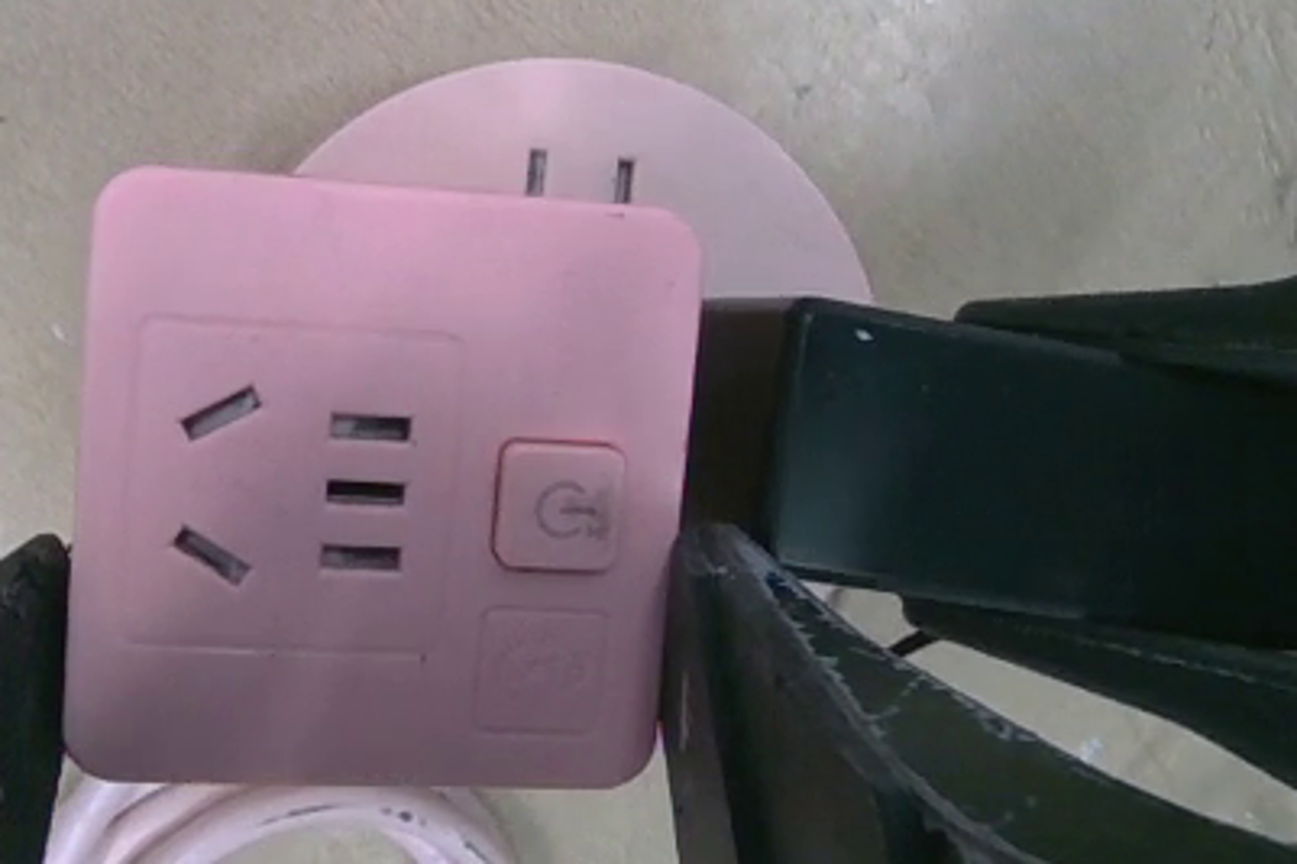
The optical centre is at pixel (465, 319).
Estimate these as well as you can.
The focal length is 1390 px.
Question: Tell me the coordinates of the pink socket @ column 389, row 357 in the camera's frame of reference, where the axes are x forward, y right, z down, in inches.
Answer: (5.1, -0.3, 0.1)

